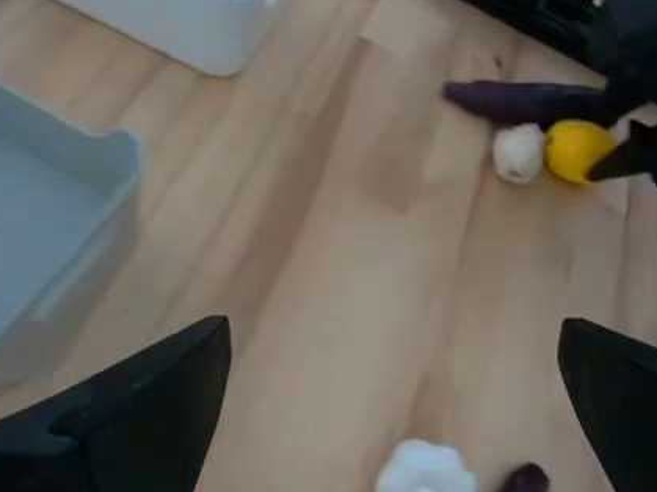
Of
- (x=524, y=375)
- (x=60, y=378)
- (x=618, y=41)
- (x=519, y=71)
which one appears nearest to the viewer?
(x=60, y=378)

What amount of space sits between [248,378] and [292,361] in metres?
0.028

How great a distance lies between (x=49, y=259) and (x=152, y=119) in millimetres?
118

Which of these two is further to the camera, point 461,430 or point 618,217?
point 618,217

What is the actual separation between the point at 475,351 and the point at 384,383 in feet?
0.231

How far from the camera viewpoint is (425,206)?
0.381 meters

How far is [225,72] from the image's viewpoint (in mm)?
384

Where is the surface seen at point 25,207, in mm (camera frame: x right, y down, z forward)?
(-177, -22, 307)

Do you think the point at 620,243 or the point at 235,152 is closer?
the point at 235,152

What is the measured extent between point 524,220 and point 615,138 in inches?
4.15

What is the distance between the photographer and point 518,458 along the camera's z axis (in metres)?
0.313

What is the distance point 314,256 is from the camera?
1.119 feet

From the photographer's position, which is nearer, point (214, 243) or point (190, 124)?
point (214, 243)

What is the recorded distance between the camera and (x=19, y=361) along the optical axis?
24.8 cm

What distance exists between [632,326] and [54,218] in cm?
41.2

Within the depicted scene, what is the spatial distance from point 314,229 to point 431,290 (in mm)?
92

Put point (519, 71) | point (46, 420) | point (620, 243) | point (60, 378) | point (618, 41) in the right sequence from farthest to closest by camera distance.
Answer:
point (519, 71) → point (620, 243) → point (618, 41) → point (60, 378) → point (46, 420)

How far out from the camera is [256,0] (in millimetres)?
330

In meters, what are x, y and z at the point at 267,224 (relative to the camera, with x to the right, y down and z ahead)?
(-0.040, -0.014, 0.343)

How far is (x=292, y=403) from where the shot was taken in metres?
0.296

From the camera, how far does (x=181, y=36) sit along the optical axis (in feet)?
1.180

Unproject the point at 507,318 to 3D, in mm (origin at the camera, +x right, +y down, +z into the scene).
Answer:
(128, 52, 355)

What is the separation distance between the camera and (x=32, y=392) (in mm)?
269
